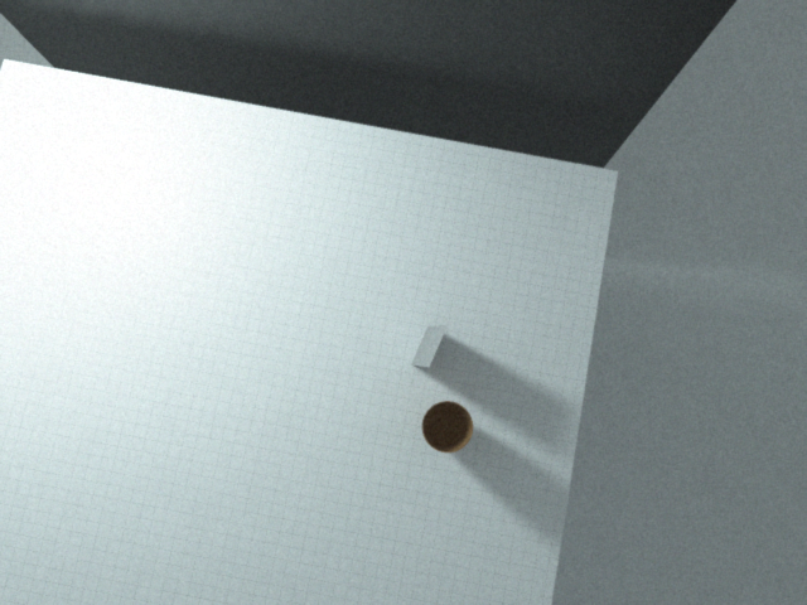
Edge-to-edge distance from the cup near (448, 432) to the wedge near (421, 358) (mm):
50
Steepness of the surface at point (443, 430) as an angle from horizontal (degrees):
0
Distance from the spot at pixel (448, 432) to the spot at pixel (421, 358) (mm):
124
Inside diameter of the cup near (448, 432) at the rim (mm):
69
